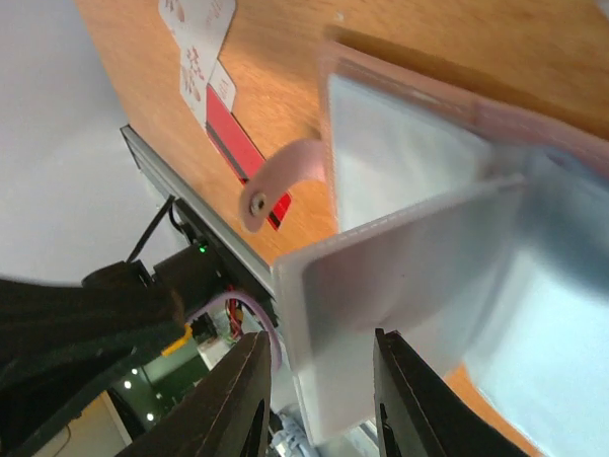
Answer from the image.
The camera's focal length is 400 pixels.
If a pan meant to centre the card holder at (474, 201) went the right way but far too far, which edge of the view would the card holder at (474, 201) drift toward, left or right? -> left
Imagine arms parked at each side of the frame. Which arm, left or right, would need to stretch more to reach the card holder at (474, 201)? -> left
